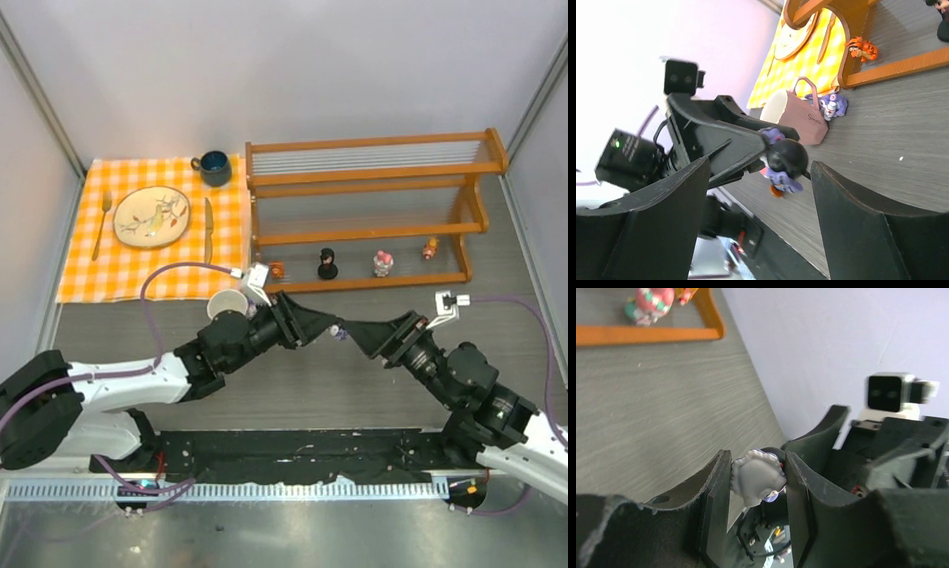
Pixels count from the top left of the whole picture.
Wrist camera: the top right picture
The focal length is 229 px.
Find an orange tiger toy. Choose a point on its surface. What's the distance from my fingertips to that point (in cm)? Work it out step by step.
Where the fingertips would meet: at (759, 167), depth: about 14.9 cm
Orange tiger toy: at (861, 47), depth: about 34.9 cm
Forward = object depth - fingertip depth = 34.9 - 14.9 = 20.0 cm
Right of the fingertips: about 15.5 cm
Down from the fingertips: about -15.9 cm
Total distance = sqrt(forward^2 + right^2 + down^2) = sqrt(20.0^2 + 15.5^2 + (-15.9)^2) = 29.9 cm
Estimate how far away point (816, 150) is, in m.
0.440
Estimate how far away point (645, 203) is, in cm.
7.8
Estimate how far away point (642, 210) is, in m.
0.071
